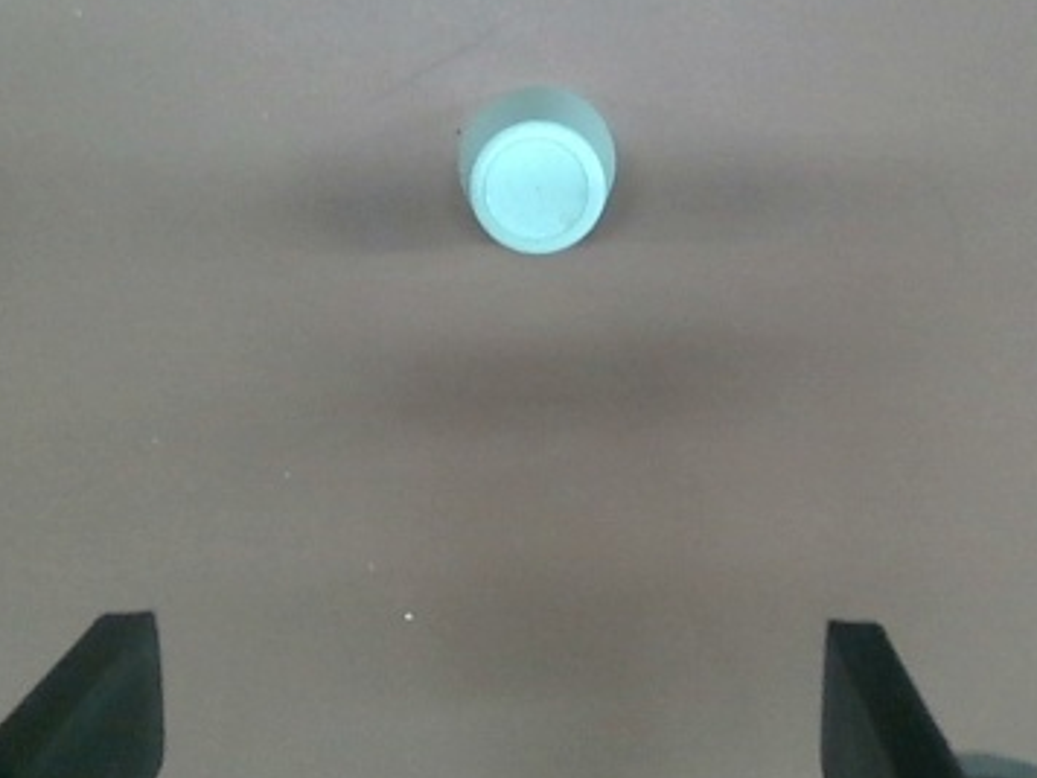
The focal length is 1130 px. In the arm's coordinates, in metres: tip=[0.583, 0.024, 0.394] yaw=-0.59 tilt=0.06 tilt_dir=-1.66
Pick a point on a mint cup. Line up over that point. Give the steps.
Mint cup: at (534, 176)
Going straight down, the gripper lands at: (524, 254)
Offset right in the picture ≈ 0.004 m
Offset up in the picture ≈ 0.034 m
Picture right, in the arm's axes = (cos(yaw), sin(yaw)) = (cos(-0.59), sin(-0.59)) = (0.831, -0.556)
Picture up, in the arm's axes = (-sin(yaw), cos(yaw)) = (0.556, 0.831)
Move = offset right × picture right + offset up × picture up = 0.004 × (0.831, -0.556) + 0.034 × (0.556, 0.831) = (0.022, 0.026) m
Target = tip + move = (0.583, 0.024) + (0.022, 0.026) = (0.605, 0.050) m
Distance to move = √(0.022² + 0.026²) = 0.034 m
Already lined up (within 0.02 m)? 0.034 ≥ 0.02, so no
